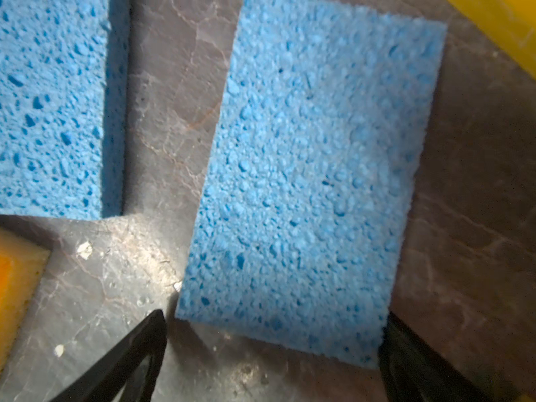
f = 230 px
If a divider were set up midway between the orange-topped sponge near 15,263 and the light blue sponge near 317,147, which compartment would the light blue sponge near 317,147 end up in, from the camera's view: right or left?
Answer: Right.
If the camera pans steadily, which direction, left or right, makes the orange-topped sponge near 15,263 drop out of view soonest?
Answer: Right.
